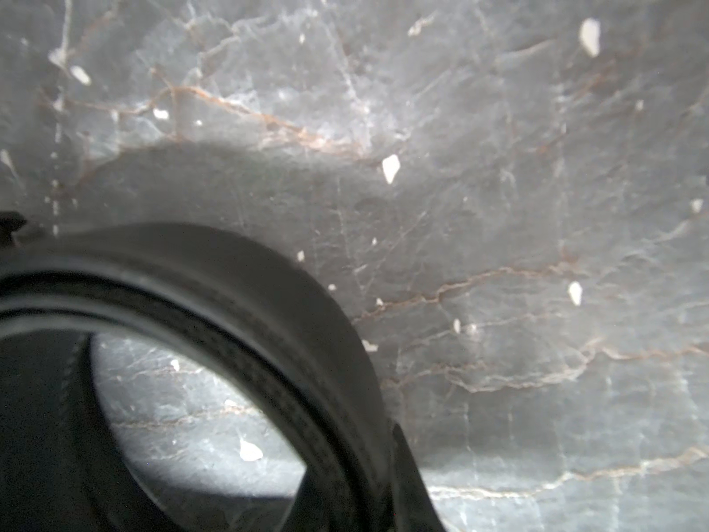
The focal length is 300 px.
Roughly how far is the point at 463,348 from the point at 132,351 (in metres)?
0.10

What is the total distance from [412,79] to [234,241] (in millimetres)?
59

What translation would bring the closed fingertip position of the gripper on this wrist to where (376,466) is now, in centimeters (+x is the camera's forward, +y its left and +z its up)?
(-3.2, 0.0, 1.1)

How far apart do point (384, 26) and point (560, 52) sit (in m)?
0.04

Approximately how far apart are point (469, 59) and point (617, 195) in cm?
4.8

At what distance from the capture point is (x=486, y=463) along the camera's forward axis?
95 mm

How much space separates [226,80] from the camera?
0.07 meters

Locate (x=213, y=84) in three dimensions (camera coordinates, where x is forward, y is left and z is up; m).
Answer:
(0.074, 0.034, 0.041)

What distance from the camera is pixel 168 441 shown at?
104 mm

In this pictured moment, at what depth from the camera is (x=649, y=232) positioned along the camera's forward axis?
7.3 centimetres

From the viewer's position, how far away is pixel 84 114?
0.258 feet

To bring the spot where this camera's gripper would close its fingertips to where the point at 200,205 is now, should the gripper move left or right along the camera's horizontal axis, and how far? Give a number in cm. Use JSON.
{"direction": "left", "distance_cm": 4.6}

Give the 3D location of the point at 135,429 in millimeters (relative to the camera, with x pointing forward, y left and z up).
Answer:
(104, 74, -52)

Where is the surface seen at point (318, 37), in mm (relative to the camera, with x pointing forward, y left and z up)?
(69, 8, 49)

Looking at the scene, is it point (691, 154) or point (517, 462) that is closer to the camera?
point (691, 154)

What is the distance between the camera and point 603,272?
0.08 m

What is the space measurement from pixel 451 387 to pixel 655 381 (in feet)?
0.19

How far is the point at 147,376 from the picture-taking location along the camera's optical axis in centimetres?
9.8

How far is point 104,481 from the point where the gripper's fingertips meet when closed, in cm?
9.3

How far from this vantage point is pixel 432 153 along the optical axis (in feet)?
0.24

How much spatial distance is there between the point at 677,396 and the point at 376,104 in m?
0.12

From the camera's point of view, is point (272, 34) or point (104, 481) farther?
point (104, 481)

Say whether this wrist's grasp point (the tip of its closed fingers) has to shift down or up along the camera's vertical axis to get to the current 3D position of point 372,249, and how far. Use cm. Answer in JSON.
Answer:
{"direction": "up", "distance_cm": 5.5}

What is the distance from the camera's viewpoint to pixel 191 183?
8.1cm

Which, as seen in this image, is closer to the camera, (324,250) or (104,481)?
(324,250)
